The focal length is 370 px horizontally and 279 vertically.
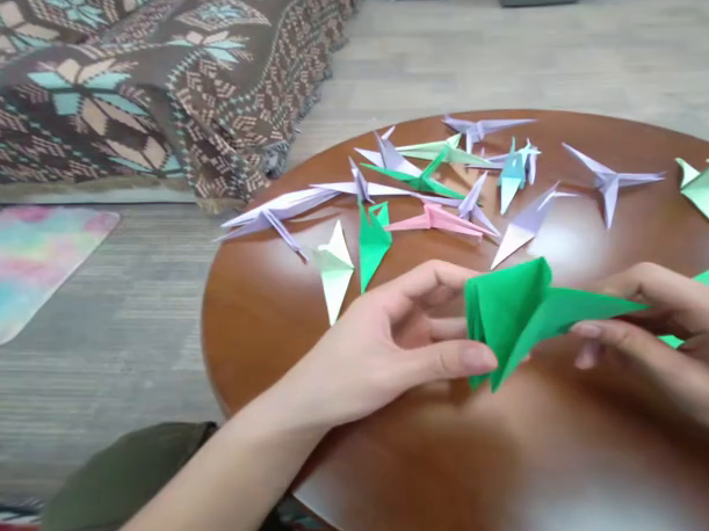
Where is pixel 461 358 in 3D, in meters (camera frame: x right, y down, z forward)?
(0.045, 0.052, 0.145)

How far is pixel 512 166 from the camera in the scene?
34.3cm

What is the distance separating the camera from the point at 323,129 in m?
1.69

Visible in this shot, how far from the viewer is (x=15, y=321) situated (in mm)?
1258

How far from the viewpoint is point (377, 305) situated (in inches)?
7.24

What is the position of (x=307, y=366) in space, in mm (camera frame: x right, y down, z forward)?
(-22, 68, 187)

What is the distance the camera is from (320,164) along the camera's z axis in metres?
0.44

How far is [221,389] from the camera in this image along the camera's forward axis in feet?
0.95

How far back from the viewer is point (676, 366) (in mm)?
143

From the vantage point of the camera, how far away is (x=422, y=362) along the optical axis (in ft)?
0.49

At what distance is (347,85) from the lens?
6.087 feet
